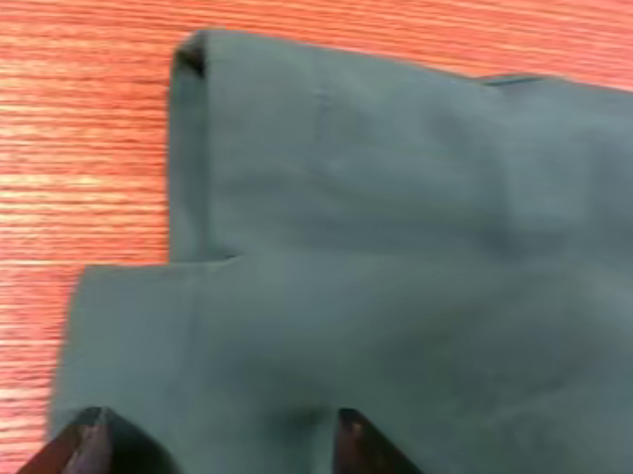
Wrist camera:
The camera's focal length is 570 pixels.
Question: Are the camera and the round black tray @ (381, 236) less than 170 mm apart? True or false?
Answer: The camera can't see the round black tray from here.

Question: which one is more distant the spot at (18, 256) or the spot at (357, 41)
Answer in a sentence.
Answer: I'd go with the spot at (357, 41).

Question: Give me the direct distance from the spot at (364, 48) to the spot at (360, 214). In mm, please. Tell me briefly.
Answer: Just about 40 mm.

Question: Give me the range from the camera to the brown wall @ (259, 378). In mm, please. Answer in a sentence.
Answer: This photo doesn't show any brown wall.

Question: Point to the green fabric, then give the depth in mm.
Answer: (457, 270), 136 mm

